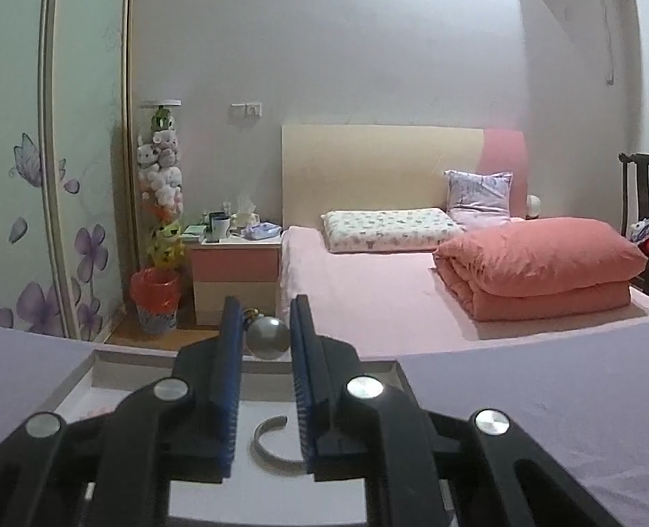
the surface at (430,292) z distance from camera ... 1470 millimeters.
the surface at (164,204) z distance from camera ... 2041 millimeters.
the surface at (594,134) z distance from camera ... 2344 millimeters.
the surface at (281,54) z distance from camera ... 2070 millimeters.
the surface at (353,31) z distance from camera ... 2065 millimeters.
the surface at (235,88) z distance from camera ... 2098 millimeters.
